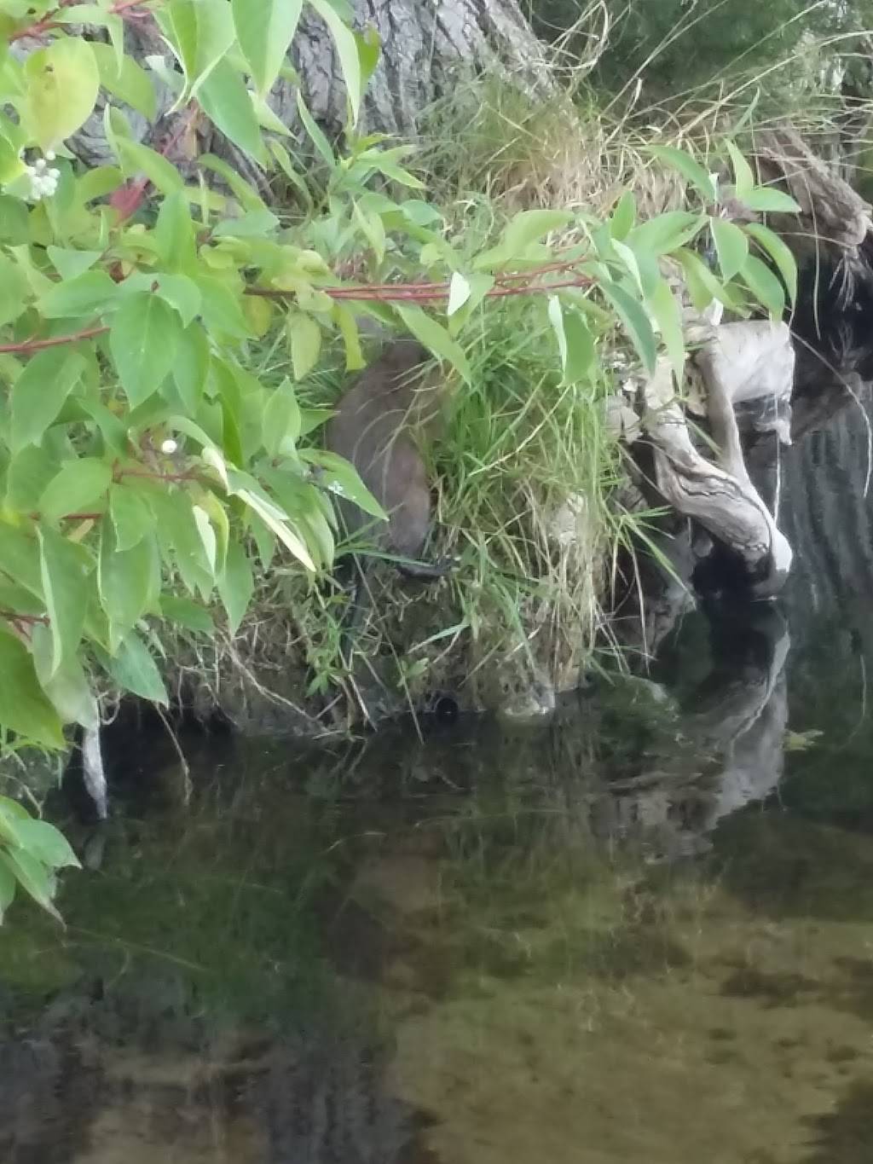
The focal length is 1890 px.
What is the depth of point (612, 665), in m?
2.56
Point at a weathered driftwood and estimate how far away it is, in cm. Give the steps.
Location: (722, 476)
Edges: (714, 329), (752, 593)
Span in the image = sqrt((752 - 714)^2 + (593 - 329)^2) = 267 px
True span ≈ 39.4 cm
Depth = focal length * true span / span in the image = 1890 * 39.4 / 267 = 278.9 cm
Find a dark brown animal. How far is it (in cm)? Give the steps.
Location: (391, 449)
Edges: (389, 344), (401, 570)
Span in the image = sqrt((401 - 389)^2 + (570 - 344)^2) = 226 px
True span ≈ 28.1 cm
Depth = focal length * true span / span in the image = 1890 * 28.1 / 226 = 235.0 cm
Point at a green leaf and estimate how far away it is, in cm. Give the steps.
Location: (62, 595)
Edges: (56, 673), (58, 533)
Span in the image = sqrt((58 - 56)^2 + (673 - 533)^2) = 140 px
True span ≈ 9.9 cm
Depth = focal length * true span / span in the image = 1890 * 9.9 / 140 = 133.7 cm
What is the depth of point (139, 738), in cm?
232.7
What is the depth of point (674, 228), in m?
1.51
